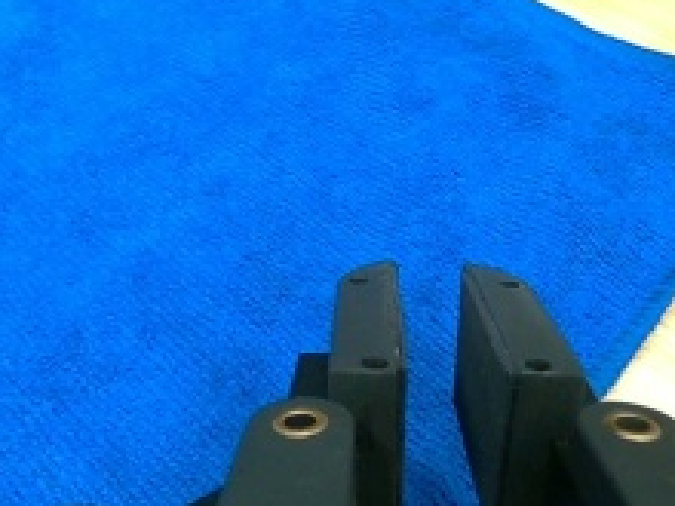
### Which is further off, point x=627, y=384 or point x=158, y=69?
Point x=158, y=69

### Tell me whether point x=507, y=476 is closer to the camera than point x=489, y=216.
Yes

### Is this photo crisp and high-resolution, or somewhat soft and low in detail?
The photo is somewhat soft and low in detail.

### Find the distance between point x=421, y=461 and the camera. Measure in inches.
Roughly 4.5 inches

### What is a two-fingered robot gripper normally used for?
It is normally used for grasping, holding and moving objects.

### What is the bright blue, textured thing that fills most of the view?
It is a blue cloth, which looks like a towel.

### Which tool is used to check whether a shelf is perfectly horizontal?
A spirit level is used to check whether a shelf is horizontal.

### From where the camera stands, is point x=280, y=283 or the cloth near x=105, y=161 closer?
Point x=280, y=283

